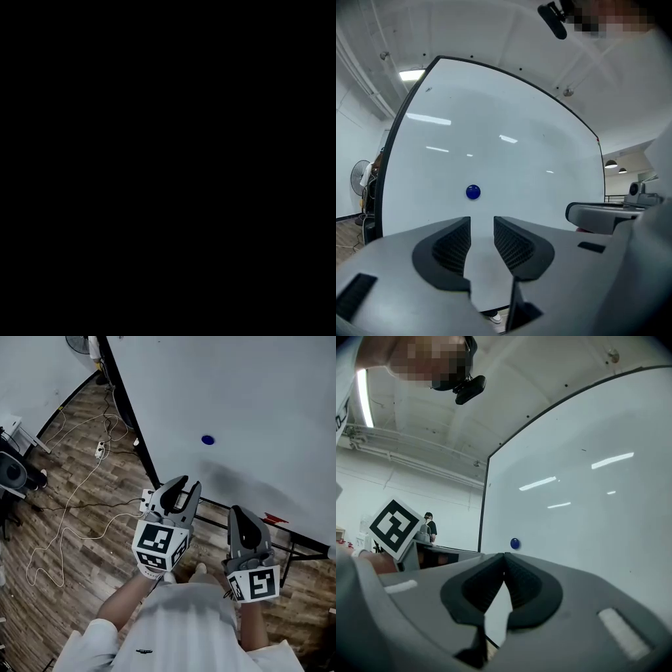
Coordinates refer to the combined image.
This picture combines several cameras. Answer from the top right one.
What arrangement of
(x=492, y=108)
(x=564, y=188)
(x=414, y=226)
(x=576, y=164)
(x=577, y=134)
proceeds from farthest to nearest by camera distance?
(x=577, y=134) → (x=576, y=164) → (x=564, y=188) → (x=492, y=108) → (x=414, y=226)

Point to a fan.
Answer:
(362, 178)

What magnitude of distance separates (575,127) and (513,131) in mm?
430

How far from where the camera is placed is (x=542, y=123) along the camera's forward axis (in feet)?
1.097

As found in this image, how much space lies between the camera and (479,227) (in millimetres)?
188

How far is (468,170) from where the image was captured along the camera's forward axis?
198mm

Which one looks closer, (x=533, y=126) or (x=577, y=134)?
(x=533, y=126)

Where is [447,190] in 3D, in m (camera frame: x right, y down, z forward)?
(-0.111, 0.046, 0.172)

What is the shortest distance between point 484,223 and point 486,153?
157mm

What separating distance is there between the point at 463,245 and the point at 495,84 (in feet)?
1.347

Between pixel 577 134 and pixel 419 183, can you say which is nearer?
pixel 419 183

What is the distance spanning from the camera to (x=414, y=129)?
0.513 ft

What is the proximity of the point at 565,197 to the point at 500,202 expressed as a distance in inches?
9.94

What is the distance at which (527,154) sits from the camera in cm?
27.6

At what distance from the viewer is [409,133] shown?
0.494 ft

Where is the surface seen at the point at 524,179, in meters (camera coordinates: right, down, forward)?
(0.052, 0.028, 0.257)

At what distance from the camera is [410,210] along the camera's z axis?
0.132 meters

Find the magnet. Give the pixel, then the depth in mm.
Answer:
[472,192], 191 mm

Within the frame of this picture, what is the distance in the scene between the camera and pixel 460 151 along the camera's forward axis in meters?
0.197
